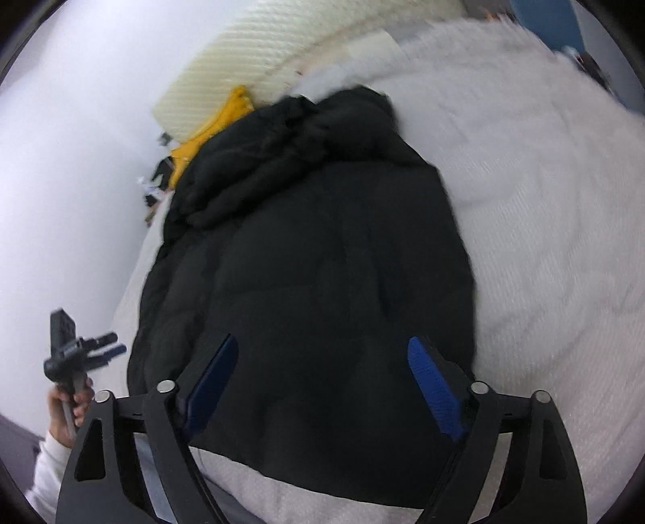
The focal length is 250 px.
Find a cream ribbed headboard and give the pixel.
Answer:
[250, 61]

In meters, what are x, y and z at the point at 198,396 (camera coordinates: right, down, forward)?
(-0.040, 0.041, 0.065)

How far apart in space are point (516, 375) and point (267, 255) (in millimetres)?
255

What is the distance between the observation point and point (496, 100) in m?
0.254

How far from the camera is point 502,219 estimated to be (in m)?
0.180

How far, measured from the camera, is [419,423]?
0.418 feet

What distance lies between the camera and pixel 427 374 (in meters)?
0.085

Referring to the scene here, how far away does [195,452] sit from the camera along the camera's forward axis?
243 mm

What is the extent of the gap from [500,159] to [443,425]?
28.2cm

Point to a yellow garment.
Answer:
[214,129]

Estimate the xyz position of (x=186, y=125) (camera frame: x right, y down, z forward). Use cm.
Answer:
(-79.4, -85.1, 112.9)

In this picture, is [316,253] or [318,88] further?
[318,88]

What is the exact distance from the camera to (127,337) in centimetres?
58.1

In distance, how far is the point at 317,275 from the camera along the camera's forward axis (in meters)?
0.217

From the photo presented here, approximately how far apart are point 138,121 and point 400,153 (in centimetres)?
183.1

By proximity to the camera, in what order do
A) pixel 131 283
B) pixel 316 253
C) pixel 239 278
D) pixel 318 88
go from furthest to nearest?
pixel 131 283 > pixel 318 88 > pixel 239 278 > pixel 316 253

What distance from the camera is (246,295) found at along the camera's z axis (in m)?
0.238

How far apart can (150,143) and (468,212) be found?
1960mm

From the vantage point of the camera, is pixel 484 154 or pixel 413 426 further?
pixel 484 154
